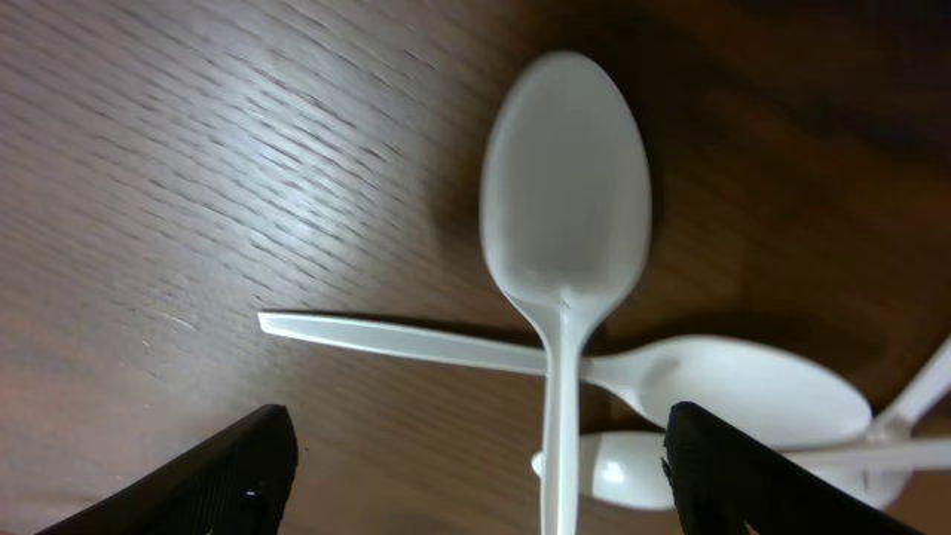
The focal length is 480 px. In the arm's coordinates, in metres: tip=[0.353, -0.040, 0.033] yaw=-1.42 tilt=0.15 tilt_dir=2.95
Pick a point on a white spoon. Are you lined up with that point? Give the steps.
White spoon: at (566, 187)
Going straight down, the gripper lands at: (480, 296)
Gap right in the image ≈ 0.020 m
Gap up in the image ≈ 0.034 m
Image right, in the arm's axes = (cos(yaw), sin(yaw)) = (cos(-1.42), sin(-1.42)) = (0.150, -0.989)
Image up, in the arm's axes = (-sin(yaw), cos(yaw)) = (0.989, 0.150)
Move = gap right × image right + gap up × image up = 0.020 × (0.150, -0.989) + 0.034 × (0.989, 0.150) = (0.037, -0.015) m
Goal = tip + move = (0.353, -0.040) + (0.037, -0.015) = (0.390, -0.055) m
Distance to move = √(0.037² + (-0.015)²) = 0.040 m
Lined up (within 0.02 m)? 0.040 ≥ 0.02, so no
